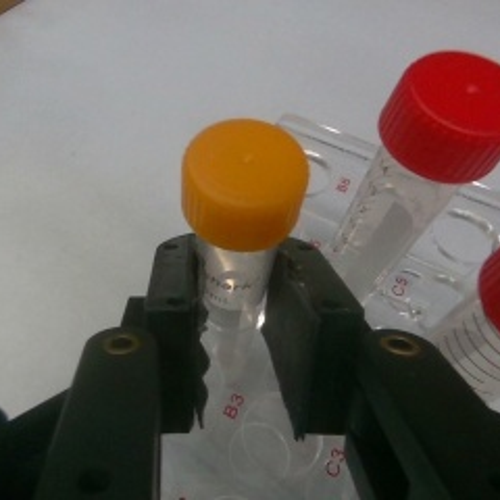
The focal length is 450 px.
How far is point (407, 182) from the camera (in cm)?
8.0
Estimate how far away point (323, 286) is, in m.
0.08
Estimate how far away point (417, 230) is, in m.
0.09
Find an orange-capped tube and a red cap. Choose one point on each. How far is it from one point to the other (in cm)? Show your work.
Orange-capped tube: pixel (246, 169), depth ~ 5.7 cm
Red cap: pixel (457, 111), depth ~ 7.0 cm
Gap in the image plane ~ 3.6 cm
Depth gap = 7.0 - 5.7 = 1.3 cm
Total distance = sqrt(gap in the image plane**2 + depth gap**2) = sqrt(3.6**2 + 1.3**2) = 3.8 cm
